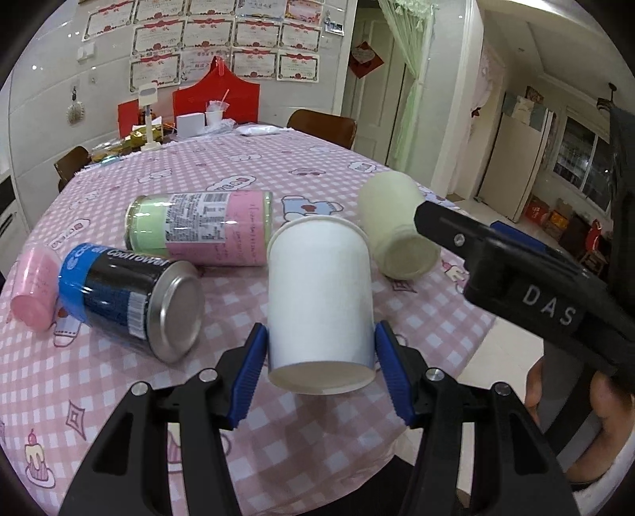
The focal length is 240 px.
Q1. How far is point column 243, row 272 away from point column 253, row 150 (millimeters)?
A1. Close to 464 millimeters.

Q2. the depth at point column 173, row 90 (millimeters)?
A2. Point column 173, row 90 sits about 814 millimeters away.

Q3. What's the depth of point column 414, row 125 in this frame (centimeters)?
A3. About 185.1 centimeters.

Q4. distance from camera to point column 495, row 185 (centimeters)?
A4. About 263.9 centimeters from the camera.

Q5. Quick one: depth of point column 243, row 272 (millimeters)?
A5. Depth: 213 millimeters.

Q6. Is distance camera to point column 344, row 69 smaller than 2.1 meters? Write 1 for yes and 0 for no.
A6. 1

